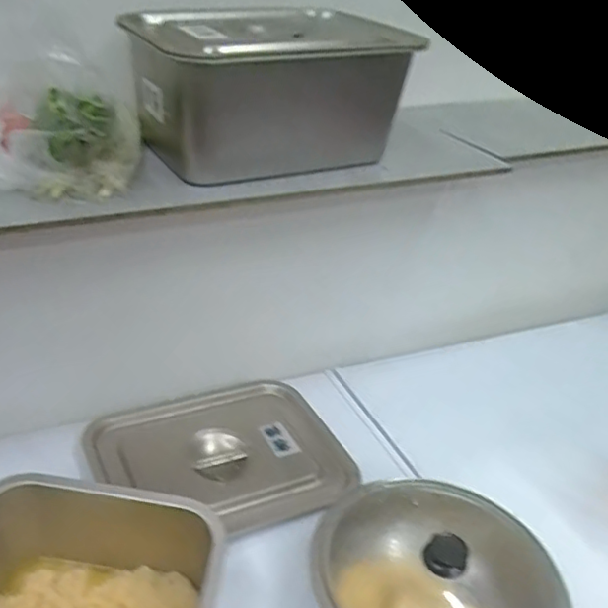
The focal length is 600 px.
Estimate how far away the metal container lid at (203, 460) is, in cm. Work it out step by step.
Endpoints: (97, 481), (327, 428)
Real size ≈ 33.5 cm
Size in the image = √((327 − 97)² + (481 − 428)²) = 236 px
Depth = focal length × real size / size in the image = 600 × 33.5 / 236 = 85.2 cm
